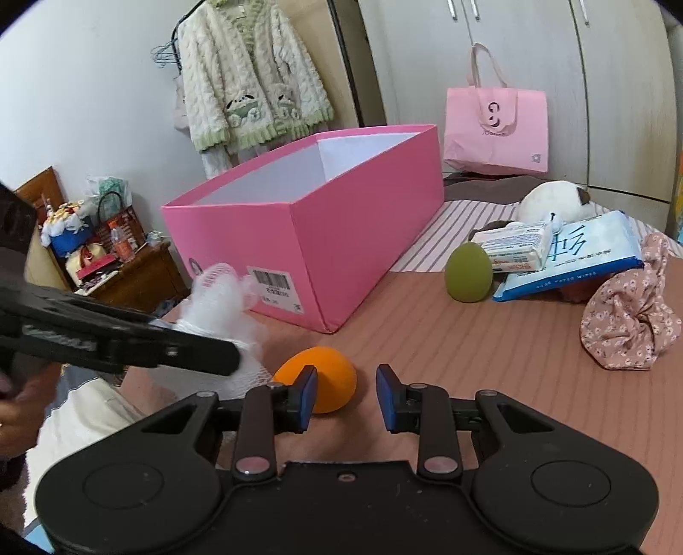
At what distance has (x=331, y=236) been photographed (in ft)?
0.717

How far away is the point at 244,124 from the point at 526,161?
35.51 inches

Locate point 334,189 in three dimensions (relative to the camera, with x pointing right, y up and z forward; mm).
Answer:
(-8, 77, 209)

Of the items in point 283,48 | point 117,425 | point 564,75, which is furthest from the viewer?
point 283,48

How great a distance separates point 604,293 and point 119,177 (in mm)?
1674

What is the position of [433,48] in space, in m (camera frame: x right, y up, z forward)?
(0.278, 0.805, 0.747)

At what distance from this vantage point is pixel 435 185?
0.374 meters

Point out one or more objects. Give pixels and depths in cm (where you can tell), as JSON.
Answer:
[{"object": "floral scrunchie", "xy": [628, 316]}, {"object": "pink bag", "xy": [495, 128], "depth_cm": 73.6}, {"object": "white plush", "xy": [555, 201], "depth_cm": 23.3}, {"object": "orange sponge", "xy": [325, 376]}, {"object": "green egg sponge", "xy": [468, 273], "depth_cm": 23.3}, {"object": "pouf", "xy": [222, 299], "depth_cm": 16.9}]

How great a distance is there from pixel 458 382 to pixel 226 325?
0.144 m

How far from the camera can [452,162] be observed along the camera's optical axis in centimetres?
85.2

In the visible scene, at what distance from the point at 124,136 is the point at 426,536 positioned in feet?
5.531

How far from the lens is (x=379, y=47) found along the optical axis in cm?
82.3

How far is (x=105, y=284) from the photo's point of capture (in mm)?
924

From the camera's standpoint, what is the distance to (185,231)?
27.6 centimetres

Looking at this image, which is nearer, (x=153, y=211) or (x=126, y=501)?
(x=126, y=501)

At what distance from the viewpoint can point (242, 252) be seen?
24.0 cm

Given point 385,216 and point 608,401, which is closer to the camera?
point 608,401

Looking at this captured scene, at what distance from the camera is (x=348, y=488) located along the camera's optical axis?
0.051 metres
